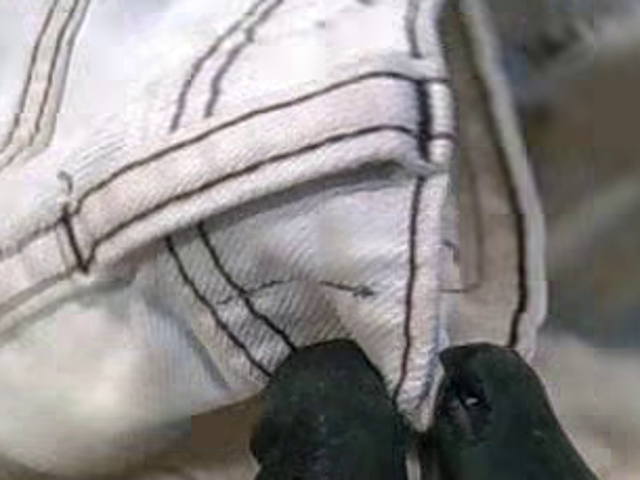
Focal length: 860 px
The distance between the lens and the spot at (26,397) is 12.8 cm.
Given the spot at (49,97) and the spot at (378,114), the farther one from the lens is the spot at (49,97).
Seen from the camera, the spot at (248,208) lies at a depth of 9.9 cm.
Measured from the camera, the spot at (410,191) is 9.1 cm away.
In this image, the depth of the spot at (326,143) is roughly 9.4 cm.
